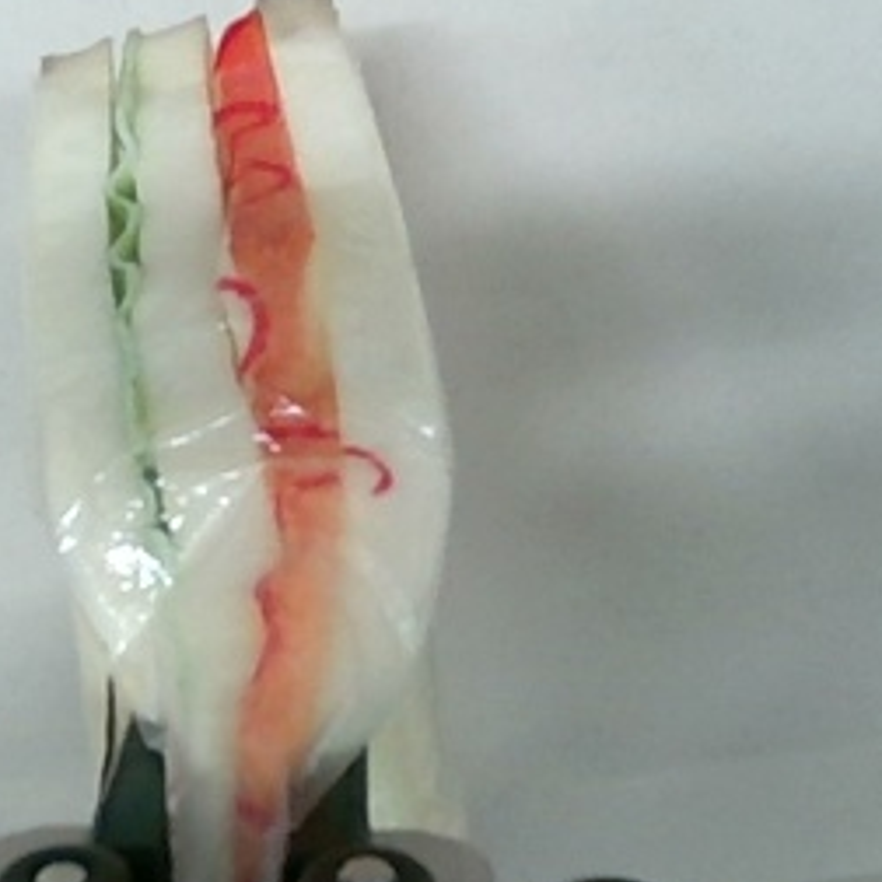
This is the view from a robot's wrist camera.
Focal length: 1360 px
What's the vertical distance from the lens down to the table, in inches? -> 10.1 inches.
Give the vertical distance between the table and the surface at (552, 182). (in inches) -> 0.0 inches.
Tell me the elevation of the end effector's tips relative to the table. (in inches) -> 4.3 inches.
